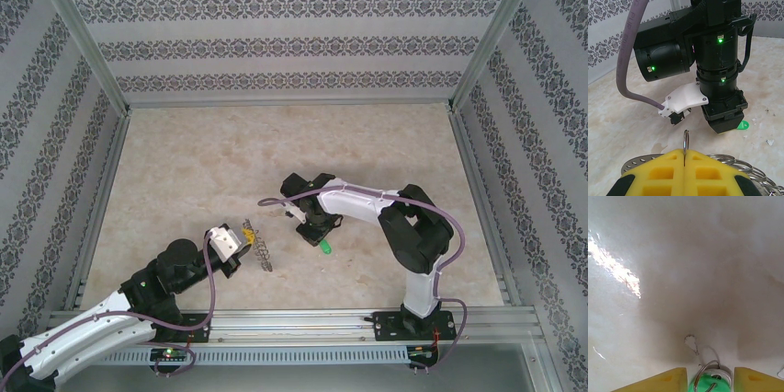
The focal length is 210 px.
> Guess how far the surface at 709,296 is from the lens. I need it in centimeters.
8.6cm
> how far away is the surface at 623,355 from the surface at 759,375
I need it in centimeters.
6.1cm
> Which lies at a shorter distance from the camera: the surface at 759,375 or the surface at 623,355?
The surface at 759,375
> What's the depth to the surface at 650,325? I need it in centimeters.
9.3cm
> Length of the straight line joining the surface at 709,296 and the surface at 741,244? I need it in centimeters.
2.4cm
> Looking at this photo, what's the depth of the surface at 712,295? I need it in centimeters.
8.5cm
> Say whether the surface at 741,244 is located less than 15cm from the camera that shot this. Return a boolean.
True
